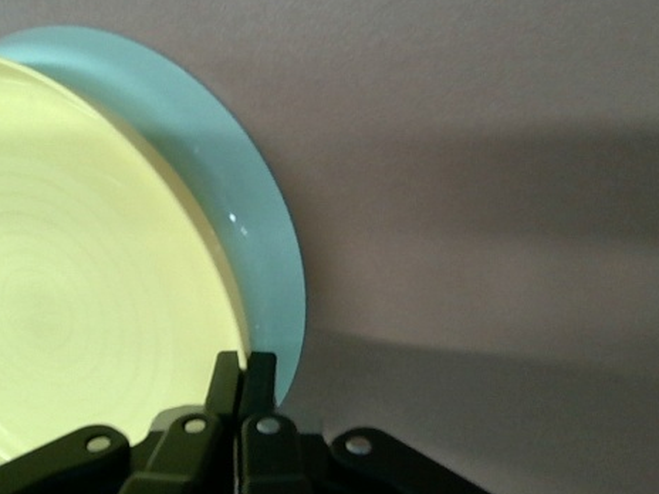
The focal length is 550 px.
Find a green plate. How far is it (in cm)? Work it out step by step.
Location: (256, 230)
Opposite edges: (62, 25), (304, 315)
Size in pixels = √((304 − 62)² + (315 − 25)²) = 378 px
Real size ≈ 12.4 cm
Depth = focal length × real size / size in pixels = 550 × 12.4 / 378 = 18.0 cm
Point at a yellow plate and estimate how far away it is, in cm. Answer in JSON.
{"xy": [27, 270], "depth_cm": 18.9}
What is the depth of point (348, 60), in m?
0.156
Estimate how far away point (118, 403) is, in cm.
19.0
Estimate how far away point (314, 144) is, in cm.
16.5
